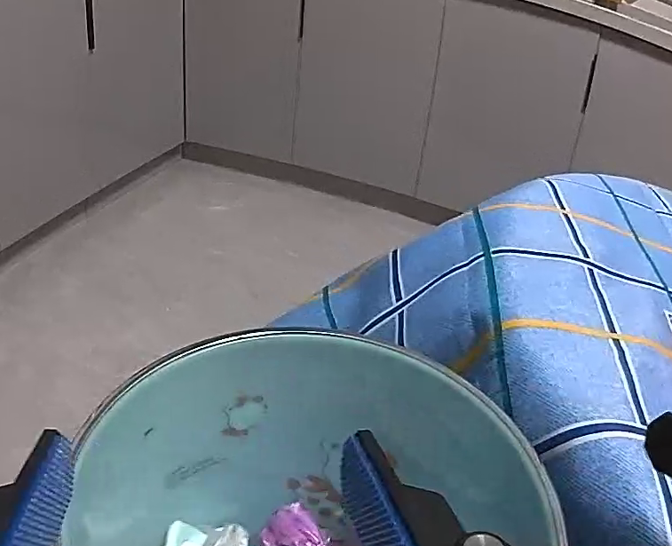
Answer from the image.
1. is point (492, 86) more distant from the lens than point (41, 103)
Write 1 for yes and 0 for no.
1
2. Looking at this photo, what's the depth of point (151, 300) (m)?
Approximately 1.24 meters
3. Figure out whether point (90, 456) or point (131, 302) is nearer the camera.
Point (90, 456)
